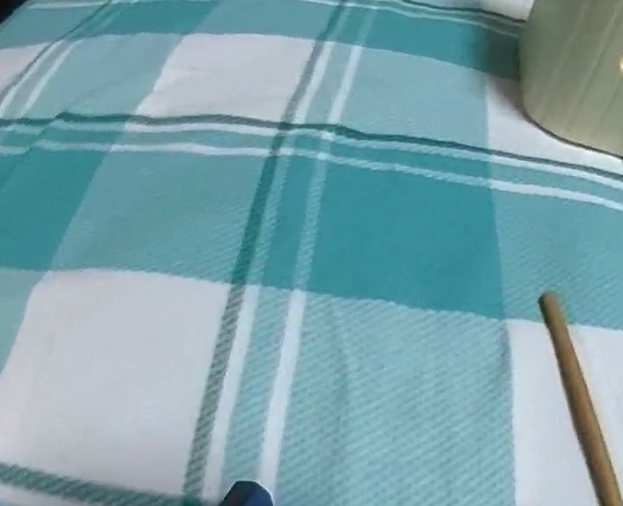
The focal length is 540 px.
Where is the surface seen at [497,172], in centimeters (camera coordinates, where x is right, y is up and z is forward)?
(8.1, 3.8, 23.2)

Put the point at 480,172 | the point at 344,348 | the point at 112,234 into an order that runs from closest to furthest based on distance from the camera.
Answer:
the point at 344,348
the point at 112,234
the point at 480,172

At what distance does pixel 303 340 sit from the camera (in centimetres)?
17.4

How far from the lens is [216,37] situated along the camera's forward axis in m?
0.305

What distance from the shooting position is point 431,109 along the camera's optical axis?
0.860 feet

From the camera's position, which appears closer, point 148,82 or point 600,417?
point 600,417

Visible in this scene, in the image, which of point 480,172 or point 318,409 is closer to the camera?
point 318,409

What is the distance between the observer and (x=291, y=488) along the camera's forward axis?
0.465ft

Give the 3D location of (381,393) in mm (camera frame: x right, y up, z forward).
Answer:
(21, -43, 161)

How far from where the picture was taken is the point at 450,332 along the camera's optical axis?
17.6 centimetres

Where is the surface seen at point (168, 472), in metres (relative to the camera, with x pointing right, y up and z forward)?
(-0.044, -0.060, 0.145)

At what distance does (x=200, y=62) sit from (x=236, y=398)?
0.198 metres

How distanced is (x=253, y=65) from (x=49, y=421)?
0.204m

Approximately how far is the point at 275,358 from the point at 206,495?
4.8 centimetres

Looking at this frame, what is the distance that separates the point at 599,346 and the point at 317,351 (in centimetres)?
10.0

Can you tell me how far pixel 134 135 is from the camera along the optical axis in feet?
0.800

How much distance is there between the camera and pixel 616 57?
8.39 inches

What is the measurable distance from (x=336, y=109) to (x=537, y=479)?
7.40 inches

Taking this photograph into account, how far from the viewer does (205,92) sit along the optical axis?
10.46 inches

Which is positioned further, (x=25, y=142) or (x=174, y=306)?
(x=25, y=142)

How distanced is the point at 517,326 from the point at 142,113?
19.8 cm

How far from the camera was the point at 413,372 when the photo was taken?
6.54 inches

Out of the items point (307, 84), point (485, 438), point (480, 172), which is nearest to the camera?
point (485, 438)
